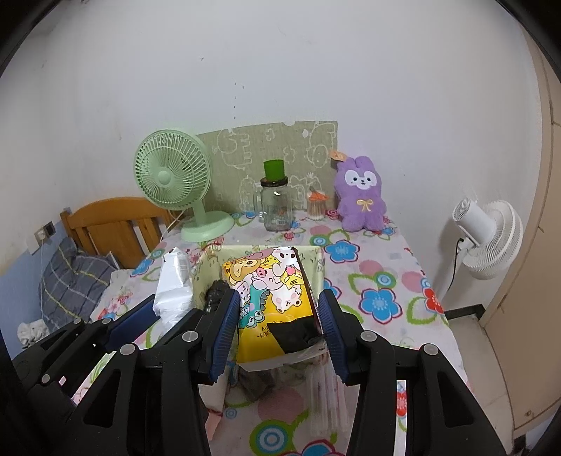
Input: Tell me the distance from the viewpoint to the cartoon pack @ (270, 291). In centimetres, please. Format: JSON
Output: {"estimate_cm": 11.8}
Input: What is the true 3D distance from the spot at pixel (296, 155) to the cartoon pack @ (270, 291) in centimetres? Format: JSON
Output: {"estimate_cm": 57.5}
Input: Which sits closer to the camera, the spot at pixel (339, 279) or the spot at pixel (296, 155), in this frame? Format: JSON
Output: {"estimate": "spot at pixel (339, 279)"}
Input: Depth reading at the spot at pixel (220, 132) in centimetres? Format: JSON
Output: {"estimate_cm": 59.4}
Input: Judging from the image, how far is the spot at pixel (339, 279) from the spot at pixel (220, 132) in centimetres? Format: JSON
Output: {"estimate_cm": 54.4}
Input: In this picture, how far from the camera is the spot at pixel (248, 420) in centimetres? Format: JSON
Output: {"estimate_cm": 19.8}
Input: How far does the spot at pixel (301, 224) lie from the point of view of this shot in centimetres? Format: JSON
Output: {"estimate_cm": 61.2}
